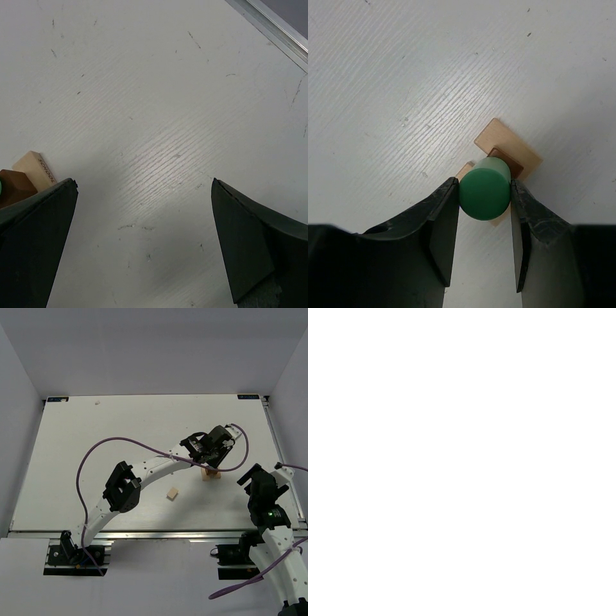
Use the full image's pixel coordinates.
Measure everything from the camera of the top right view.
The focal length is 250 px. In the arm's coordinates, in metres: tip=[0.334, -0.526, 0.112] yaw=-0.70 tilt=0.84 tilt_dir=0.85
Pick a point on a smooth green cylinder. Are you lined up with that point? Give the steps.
Smooth green cylinder: pixel (484, 186)
Spot straight below the gripper: (485, 184)
Gap right in the image ≈ -0.001 m
Gap up in the image ≈ -0.001 m
Image right, in the arm's axes = (cos(yaw), sin(yaw)) = (cos(-0.70), sin(-0.70)) = (0.765, -0.644)
Image up, in the arm's axes = (-sin(yaw), cos(yaw)) = (0.644, 0.765)
Move = gap right × image right + gap up × image up = -0.001 × (0.765, -0.644) + (-0.001) × (0.644, 0.765) = (-0.001, 0.000) m
Target = tip + move = (0.334, -0.526) + (-0.001, 0.000) = (0.333, -0.526) m
Distance to move = √((-0.001)² + 0.000²) = 0.001 m
Lined up (within 0.02 m)? 0.001 < 0.02, so yes
